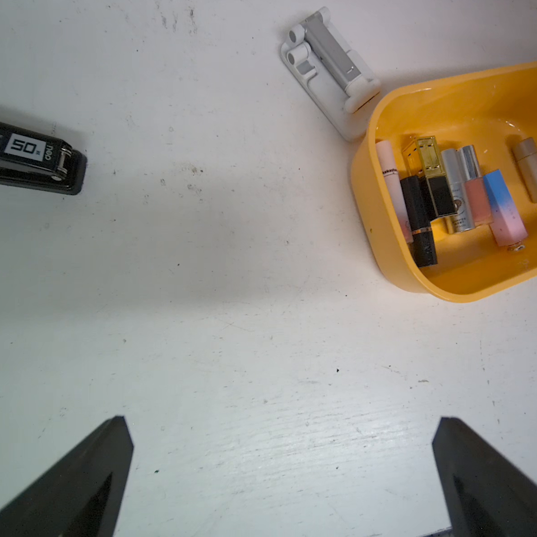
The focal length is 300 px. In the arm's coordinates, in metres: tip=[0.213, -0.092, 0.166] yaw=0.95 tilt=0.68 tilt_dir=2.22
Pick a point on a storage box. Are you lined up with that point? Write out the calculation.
Storage box: pixel (486, 109)
Going straight down, the gripper lands at: (248, 364)
Error right in the image ≈ 0.239 m
Error up in the image ≈ 0.232 m
Image right, in the arm's axes = (cos(yaw), sin(yaw)) = (cos(0.95), sin(0.95)) = (0.582, 0.813)
Image up, in the arm's axes = (-sin(yaw), cos(yaw)) = (-0.813, 0.582)
Move = error right × image right + error up × image up = 0.239 × (0.582, 0.813) + 0.232 × (-0.813, 0.582) = (-0.050, 0.329) m
New position = tip + move = (0.213, -0.092) + (-0.050, 0.329) = (0.163, 0.237) m
Length of the move = √((-0.050)² + 0.329²) = 0.333 m
Lined up (within 0.02 m)? 0.333 ≥ 0.02, so no
